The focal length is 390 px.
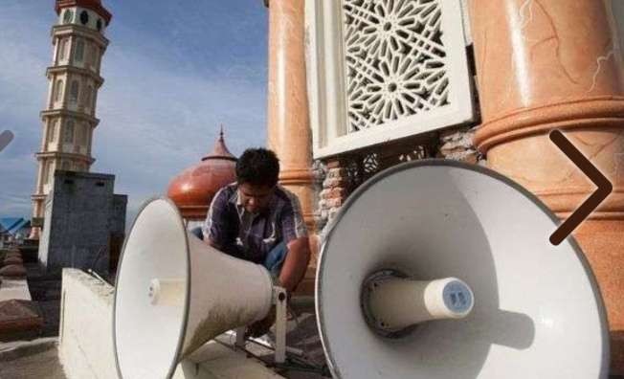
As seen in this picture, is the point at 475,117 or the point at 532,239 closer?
the point at 532,239

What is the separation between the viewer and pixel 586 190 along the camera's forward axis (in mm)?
2023

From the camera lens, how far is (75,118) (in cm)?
2870

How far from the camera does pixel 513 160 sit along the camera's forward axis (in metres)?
2.24

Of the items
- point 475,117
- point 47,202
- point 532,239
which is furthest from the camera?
point 47,202

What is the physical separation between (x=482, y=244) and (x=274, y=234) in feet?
3.92

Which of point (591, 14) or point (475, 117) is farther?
point (475, 117)

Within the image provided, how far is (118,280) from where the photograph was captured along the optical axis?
1792 mm

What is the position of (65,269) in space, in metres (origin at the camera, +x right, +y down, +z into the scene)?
(-3.10, 1.01, 4.87)

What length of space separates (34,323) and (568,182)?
18.7 ft

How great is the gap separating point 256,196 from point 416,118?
2189mm

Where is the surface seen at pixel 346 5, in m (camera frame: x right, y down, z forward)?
(0.42, -2.20, 4.61)

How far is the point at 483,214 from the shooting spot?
128cm

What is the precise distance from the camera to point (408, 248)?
4.64 feet

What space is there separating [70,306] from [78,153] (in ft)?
94.4

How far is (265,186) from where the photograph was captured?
203 cm

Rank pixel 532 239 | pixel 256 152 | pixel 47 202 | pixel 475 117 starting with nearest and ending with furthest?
pixel 532 239, pixel 256 152, pixel 475 117, pixel 47 202

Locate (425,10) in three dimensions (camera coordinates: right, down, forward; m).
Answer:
(1.11, -1.76, 3.79)

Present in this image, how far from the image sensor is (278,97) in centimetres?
494

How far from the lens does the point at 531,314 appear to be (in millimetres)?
1188

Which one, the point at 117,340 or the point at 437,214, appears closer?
the point at 437,214

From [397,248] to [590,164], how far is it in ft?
4.50

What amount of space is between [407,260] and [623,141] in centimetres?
150
